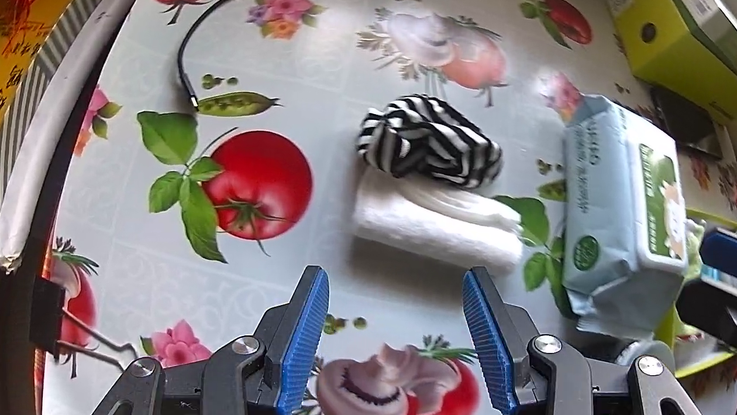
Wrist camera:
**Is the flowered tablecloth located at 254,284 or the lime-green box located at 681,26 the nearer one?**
The flowered tablecloth is the nearer one.

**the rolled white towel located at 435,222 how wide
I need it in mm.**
Something like 43 mm.

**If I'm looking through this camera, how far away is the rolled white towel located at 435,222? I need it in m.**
Approximately 0.199 m.

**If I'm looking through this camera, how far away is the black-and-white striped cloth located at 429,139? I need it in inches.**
I'd say 7.6 in.

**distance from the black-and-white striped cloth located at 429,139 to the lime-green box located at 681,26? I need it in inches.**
Somewhere around 12.7 in.

